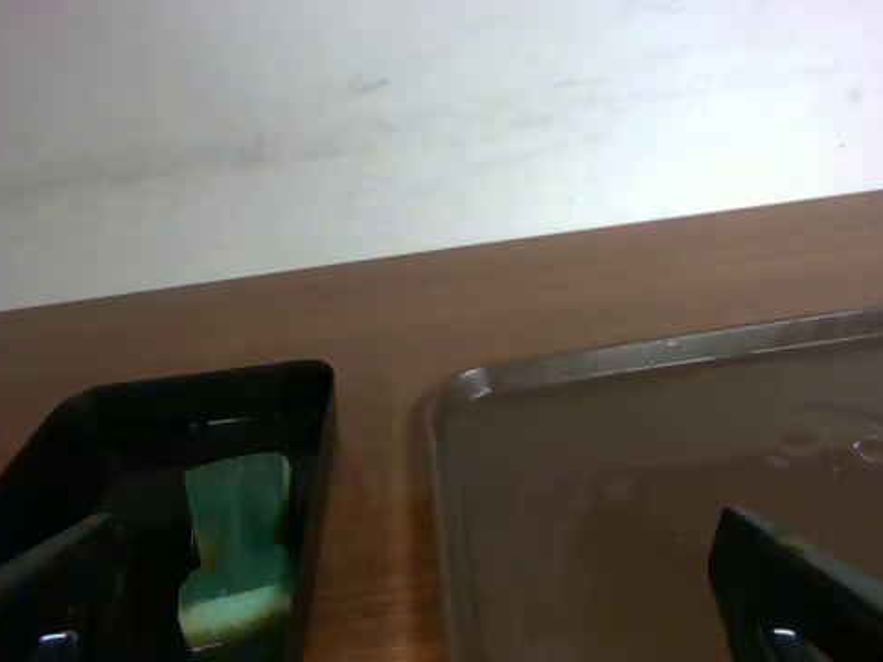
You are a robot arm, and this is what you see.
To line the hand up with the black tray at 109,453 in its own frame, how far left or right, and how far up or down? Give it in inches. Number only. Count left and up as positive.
[+8.3, -6.9]
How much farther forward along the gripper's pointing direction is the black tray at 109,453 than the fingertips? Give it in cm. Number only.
25.0
